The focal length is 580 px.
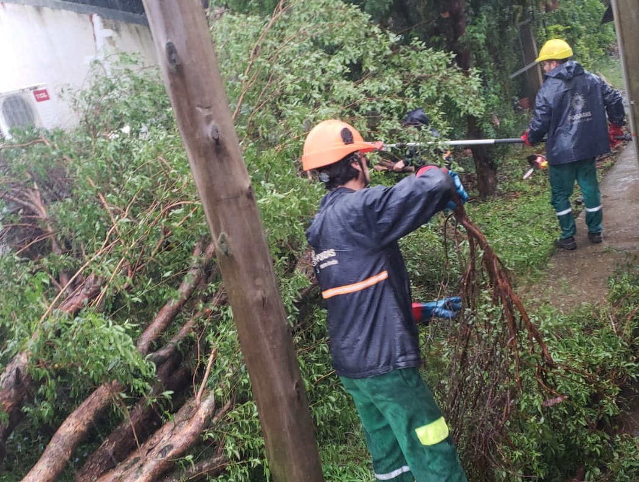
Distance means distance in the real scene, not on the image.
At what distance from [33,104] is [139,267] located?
4.54 meters

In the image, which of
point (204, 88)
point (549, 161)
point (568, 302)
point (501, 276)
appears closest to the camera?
point (204, 88)

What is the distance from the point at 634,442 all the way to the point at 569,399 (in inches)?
14.5

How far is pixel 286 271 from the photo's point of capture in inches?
168

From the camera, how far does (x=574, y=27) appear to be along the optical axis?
1103 centimetres

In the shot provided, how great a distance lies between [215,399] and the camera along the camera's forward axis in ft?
11.8

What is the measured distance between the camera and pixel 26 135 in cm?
516

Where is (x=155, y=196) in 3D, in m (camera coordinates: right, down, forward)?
(-1.18, -0.32, 4.13)

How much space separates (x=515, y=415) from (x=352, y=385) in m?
0.92

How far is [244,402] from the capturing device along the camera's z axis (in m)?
3.70

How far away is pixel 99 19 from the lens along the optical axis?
9031mm

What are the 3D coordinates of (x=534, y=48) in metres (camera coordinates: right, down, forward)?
(4.02, -3.60, 10.77)

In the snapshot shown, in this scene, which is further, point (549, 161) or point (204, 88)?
point (549, 161)

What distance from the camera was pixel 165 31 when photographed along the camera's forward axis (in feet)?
7.22

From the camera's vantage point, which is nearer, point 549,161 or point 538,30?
point 549,161

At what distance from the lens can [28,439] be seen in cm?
399

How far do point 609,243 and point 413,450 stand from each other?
3.64 metres

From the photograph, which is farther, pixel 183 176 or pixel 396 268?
pixel 183 176

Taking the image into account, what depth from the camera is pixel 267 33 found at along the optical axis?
5.16 metres

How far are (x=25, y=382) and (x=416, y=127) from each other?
11.5 ft

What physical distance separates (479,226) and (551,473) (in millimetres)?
3704

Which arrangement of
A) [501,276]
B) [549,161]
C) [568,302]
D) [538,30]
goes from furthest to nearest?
[538,30]
[549,161]
[568,302]
[501,276]

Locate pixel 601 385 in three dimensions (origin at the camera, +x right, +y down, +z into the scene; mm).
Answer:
(1561, 801, 3197)
